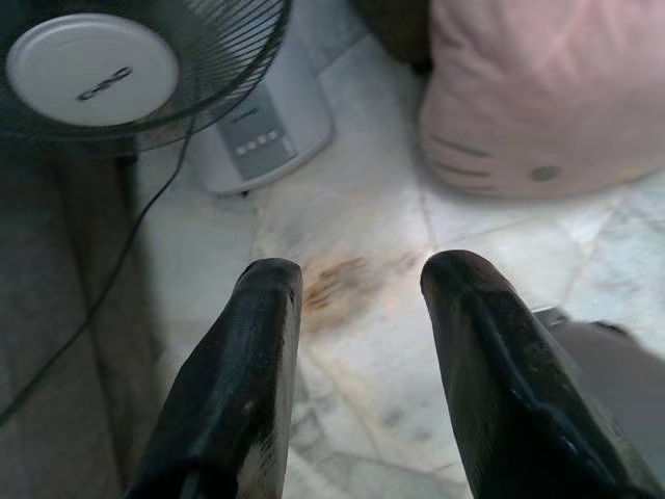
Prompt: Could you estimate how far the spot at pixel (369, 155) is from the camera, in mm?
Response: ~655 mm

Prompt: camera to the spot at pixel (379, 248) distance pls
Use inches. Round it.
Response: ~26 in

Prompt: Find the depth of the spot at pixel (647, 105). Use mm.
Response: ~365 mm

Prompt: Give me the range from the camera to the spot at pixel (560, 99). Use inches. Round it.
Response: ~15 in

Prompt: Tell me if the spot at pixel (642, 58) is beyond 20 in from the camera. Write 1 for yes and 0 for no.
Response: 0

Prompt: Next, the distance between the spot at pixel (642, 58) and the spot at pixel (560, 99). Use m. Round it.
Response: ~0.06 m

